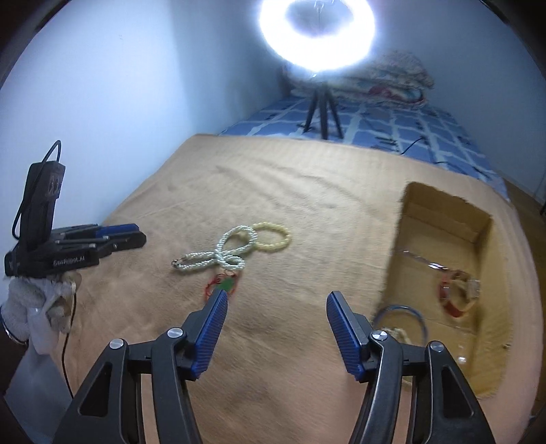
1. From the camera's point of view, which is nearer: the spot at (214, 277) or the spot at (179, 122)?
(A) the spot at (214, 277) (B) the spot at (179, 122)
(A) the spot at (214, 277)
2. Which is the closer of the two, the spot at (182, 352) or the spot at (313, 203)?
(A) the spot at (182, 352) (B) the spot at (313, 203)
(A) the spot at (182, 352)
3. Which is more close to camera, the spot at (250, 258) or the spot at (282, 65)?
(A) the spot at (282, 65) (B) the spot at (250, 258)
(B) the spot at (250, 258)
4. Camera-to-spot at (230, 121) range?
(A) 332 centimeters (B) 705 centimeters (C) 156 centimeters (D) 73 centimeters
(D) 73 centimeters
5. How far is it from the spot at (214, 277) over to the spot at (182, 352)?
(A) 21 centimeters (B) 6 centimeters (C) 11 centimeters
(A) 21 centimeters
